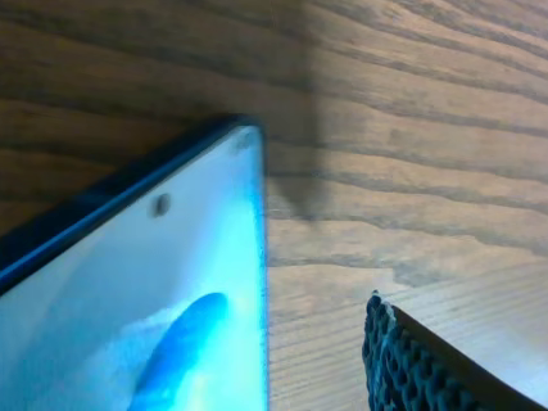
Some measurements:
Q1. How far across, left or right, is the phone seen at column 98, row 315 from the jaws? Round it. Use a full sentence.
A1. The left-right offset of the phone seen at column 98, row 315 with respect to the end effector is 1 in left.

Q2. In the robot's wrist image, does the tool tip move up or down to aim at the phone seen at column 98, row 315? Use a full sentence.
A2. In the gripper's camera frame, the direction toward the phone seen at column 98, row 315 is up.

